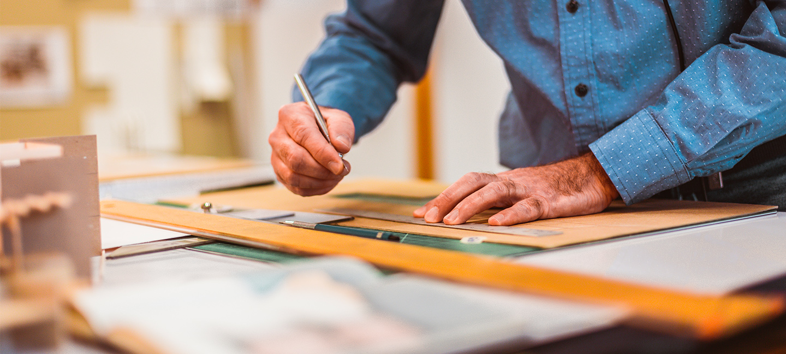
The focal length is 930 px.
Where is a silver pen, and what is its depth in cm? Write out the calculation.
Position in the image: (314, 108)
Edge pixels: (296, 74), (341, 158)
Size in the image = √((341 - 296)² + (158 - 74)²) = 95 px
Real size ≈ 13.0 cm
Distance from the camera = focal length · real size / size in the image = 930 · 13.0 / 95 = 127.3 cm
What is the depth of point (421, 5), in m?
1.57
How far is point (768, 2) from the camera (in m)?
1.14
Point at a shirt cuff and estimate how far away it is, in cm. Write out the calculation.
Position in the image: (639, 158)
Edge pixels: (605, 134), (678, 185)
Size in the image = √((678 - 605)² + (185 - 134)²) = 89 px
Real size ≈ 10.8 cm
Distance from the camera = focal length · real size / size in the image = 930 · 10.8 / 89 = 112.9 cm
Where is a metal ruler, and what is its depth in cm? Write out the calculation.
Position in the image: (441, 224)
Edge pixels: (325, 210), (559, 234)
Size in the image = √((559 - 325)² + (234 - 210)²) = 235 px
Real size ≈ 25.9 cm
Distance from the camera = focal length · real size / size in the image = 930 · 25.9 / 235 = 102.5 cm
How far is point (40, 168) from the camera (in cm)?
79.4
